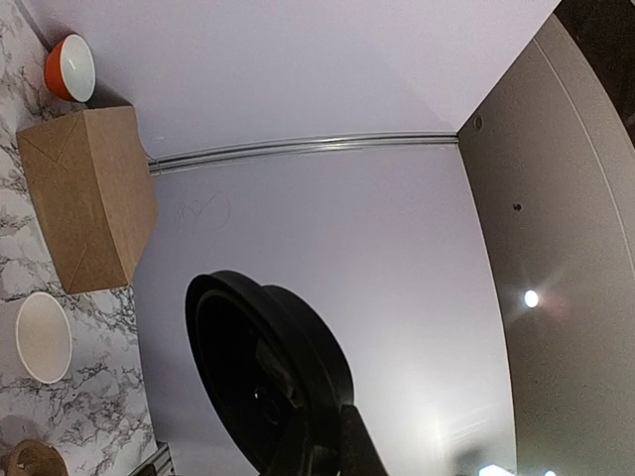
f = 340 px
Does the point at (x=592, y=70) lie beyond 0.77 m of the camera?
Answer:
Yes
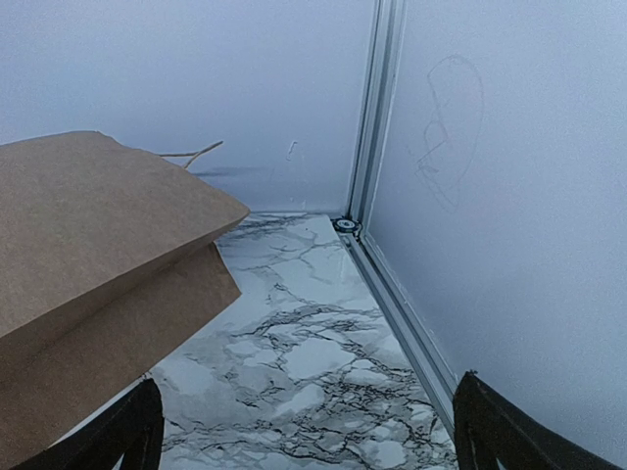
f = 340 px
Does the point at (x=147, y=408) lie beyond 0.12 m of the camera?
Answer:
No
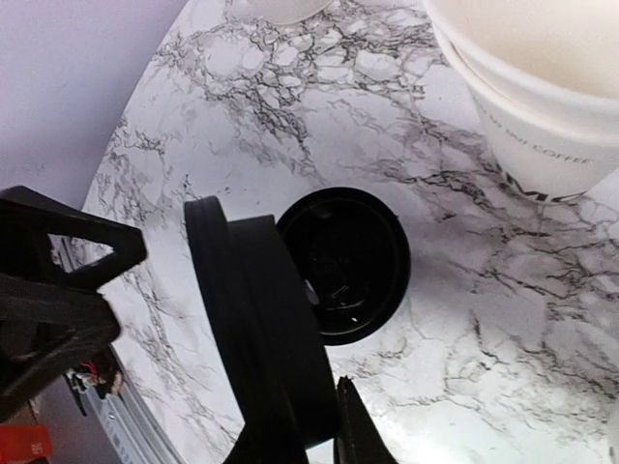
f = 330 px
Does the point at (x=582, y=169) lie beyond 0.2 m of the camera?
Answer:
No
